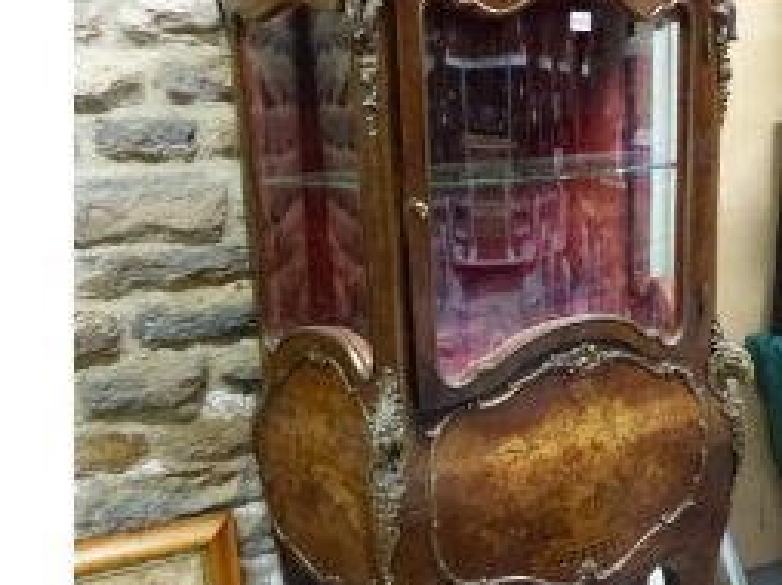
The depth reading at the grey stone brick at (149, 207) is 6.6 feet.
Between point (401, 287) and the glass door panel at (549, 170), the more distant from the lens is the glass door panel at (549, 170).
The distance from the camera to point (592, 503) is 6.2 feet.
